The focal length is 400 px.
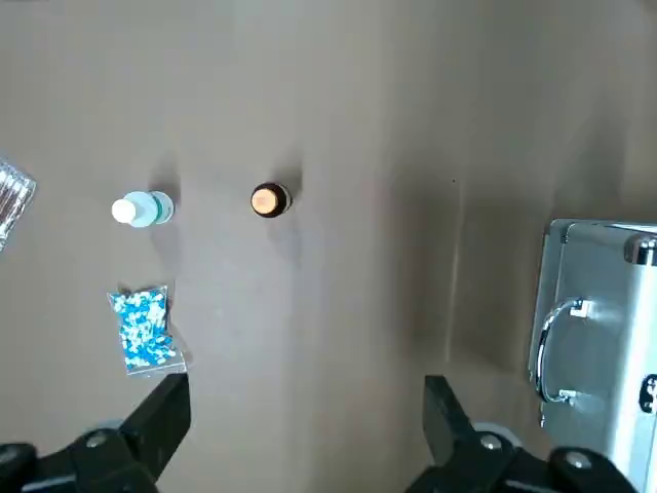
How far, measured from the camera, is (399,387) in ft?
1.99

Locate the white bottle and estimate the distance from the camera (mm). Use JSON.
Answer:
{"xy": [138, 209], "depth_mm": 484}

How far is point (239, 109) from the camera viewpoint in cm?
55.0

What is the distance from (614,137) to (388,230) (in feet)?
1.11

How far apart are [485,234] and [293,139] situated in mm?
305

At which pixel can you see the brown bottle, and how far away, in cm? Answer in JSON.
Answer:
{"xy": [270, 200], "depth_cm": 47.4}

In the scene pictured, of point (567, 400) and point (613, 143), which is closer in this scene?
point (567, 400)

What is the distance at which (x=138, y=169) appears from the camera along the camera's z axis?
1.850ft

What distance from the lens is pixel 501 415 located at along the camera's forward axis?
0.61m

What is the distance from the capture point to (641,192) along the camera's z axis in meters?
0.56

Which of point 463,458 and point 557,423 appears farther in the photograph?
point 557,423

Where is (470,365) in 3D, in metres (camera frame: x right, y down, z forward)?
(0.212, 0.171, 0.600)

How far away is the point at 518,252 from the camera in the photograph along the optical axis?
1.885 feet

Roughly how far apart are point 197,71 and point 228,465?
59.5 cm

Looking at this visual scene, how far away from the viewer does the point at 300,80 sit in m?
0.54

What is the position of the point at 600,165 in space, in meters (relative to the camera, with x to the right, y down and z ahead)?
(0.379, -0.121, 0.555)

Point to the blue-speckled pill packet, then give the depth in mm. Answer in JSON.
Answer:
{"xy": [144, 329], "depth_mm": 589}

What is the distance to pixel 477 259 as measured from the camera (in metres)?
0.58

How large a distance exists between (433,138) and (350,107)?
12.3 centimetres
